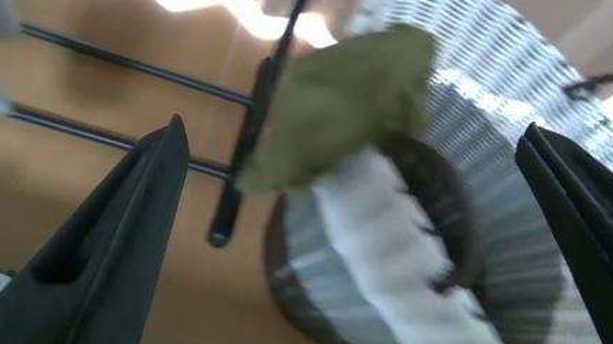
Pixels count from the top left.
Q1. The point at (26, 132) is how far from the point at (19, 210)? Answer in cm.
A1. 12.1 cm.

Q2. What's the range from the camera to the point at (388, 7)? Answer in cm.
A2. 51.9 cm.

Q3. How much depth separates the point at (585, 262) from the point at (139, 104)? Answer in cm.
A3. 63.9 cm.

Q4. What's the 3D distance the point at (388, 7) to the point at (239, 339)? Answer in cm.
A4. 51.1 cm.

